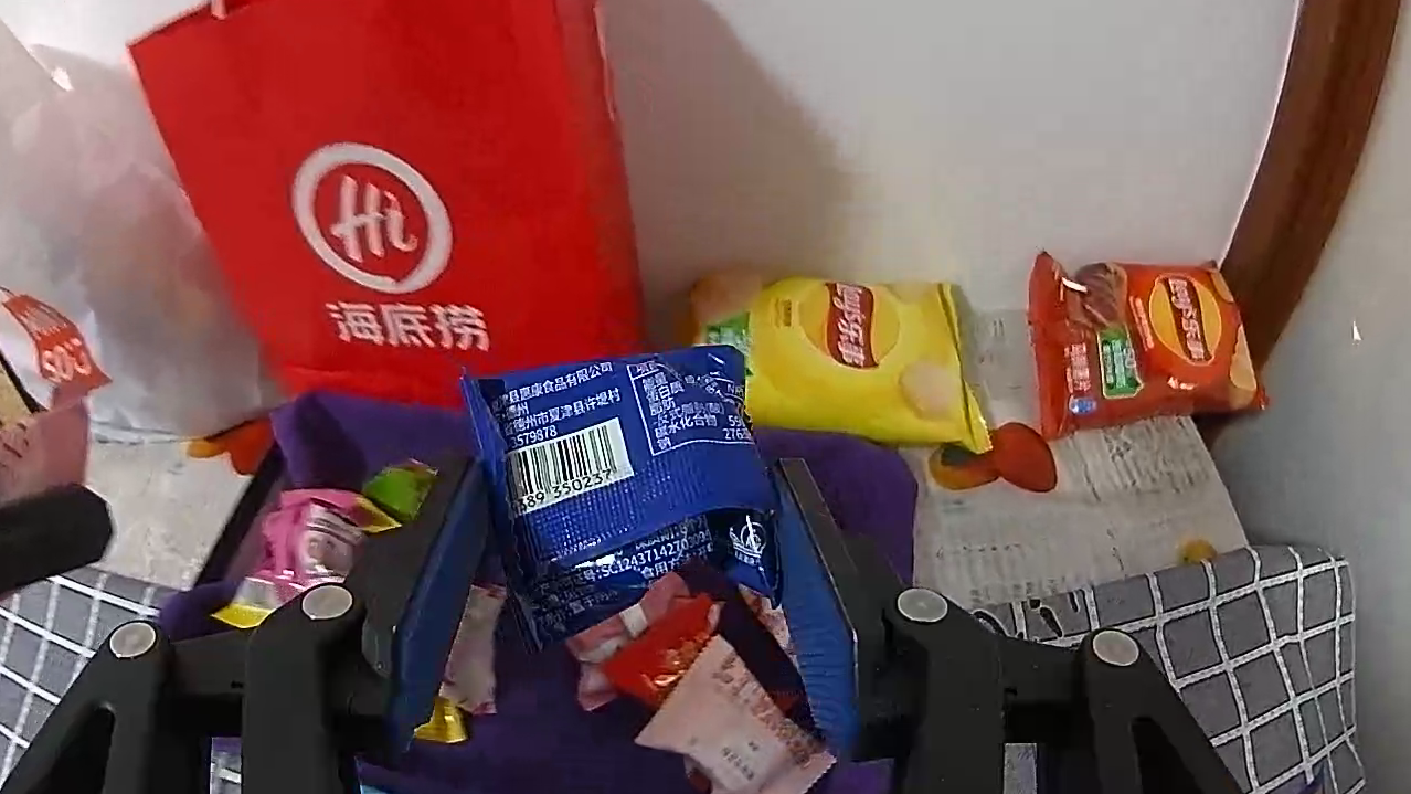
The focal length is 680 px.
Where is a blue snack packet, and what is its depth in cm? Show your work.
Location: (596, 453)
Edges: (492, 482), (747, 426)
Apparent size = √((747 - 492)² + (482 - 426)²) = 261 px
Actual size ≈ 4.5 cm
Depth = focal length × actual size / apparent size = 680 × 4.5 / 261 = 11.7 cm
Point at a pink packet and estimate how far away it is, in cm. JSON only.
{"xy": [719, 717], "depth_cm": 22.2}
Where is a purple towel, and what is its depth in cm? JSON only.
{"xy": [547, 766], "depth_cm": 23.8}
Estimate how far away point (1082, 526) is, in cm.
30.0
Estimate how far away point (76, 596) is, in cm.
29.3
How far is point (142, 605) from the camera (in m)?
0.29
